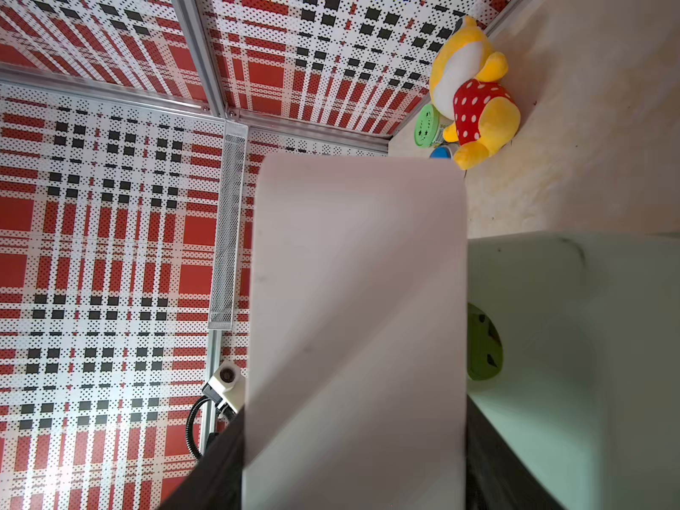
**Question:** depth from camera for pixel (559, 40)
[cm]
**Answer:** 31.5 centimeters.

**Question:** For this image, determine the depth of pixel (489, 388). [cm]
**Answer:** 13.4 centimeters.

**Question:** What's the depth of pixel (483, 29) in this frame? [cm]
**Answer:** 47.6 centimeters.

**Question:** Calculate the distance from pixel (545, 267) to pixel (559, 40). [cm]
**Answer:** 35.5 centimeters.

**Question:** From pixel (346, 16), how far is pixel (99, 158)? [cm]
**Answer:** 64.1 centimeters.

